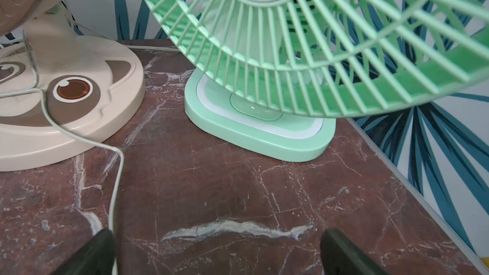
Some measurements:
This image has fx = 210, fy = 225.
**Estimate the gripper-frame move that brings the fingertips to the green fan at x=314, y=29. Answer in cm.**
4.4 cm to the right, then 7.8 cm up, then 4.4 cm forward.

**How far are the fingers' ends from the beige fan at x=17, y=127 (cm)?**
22.3 cm.

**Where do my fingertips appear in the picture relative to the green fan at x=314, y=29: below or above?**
Below.

